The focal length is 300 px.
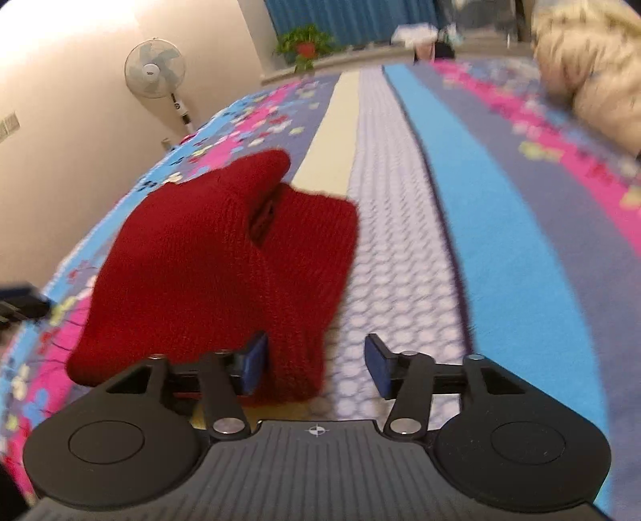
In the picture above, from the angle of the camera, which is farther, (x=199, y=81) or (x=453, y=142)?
(x=199, y=81)

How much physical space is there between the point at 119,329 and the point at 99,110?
1859mm

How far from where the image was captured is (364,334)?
21.8 centimetres

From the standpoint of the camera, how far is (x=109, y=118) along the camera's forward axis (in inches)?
53.42

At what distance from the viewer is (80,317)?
34.3 centimetres

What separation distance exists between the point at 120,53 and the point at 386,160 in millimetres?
2139

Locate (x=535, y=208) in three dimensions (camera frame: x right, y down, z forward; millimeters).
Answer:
(243, -66, 266)

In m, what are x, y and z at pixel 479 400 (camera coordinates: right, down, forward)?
(0.040, 0.033, 0.062)

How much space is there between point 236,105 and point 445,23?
69.24 inches

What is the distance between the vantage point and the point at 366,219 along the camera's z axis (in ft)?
1.058

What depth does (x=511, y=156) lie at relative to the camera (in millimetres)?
360

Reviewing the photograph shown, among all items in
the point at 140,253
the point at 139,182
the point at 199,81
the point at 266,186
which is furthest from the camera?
the point at 199,81

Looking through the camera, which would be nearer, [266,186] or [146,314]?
[146,314]

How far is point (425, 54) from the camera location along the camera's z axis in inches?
55.97

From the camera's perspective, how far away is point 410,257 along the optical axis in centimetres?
26.3

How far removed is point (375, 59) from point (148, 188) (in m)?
1.620

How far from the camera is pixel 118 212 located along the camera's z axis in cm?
62.7
